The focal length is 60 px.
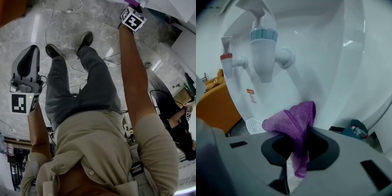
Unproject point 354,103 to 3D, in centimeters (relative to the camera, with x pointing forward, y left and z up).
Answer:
(32.9, -49.0, -5.2)

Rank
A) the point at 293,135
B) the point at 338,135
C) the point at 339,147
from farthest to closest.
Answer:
the point at 293,135
the point at 338,135
the point at 339,147

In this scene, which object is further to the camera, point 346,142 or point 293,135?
point 293,135

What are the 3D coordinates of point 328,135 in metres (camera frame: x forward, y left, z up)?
(0.062, -0.043, -0.050)

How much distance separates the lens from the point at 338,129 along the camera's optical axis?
534 mm

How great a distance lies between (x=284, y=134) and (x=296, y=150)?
41 millimetres

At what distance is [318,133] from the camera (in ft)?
0.23

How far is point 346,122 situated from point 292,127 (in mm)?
695

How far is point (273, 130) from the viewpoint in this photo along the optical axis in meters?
0.09

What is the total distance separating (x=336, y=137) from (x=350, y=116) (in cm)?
60.3

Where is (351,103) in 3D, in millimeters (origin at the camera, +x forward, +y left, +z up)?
(342, -462, -51)

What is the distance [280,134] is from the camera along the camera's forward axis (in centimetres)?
7.6

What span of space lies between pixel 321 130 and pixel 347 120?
2.072ft

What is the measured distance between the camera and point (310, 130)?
0.08m

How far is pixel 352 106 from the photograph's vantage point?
345 millimetres

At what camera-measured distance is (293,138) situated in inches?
3.07

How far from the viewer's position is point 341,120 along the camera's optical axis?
0.46 m

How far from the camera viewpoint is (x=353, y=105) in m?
0.34

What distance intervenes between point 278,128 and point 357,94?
0.54 m

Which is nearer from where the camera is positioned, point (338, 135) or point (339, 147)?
point (339, 147)

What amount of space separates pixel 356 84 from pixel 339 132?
60.3 centimetres

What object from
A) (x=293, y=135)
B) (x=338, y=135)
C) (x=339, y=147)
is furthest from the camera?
(x=293, y=135)
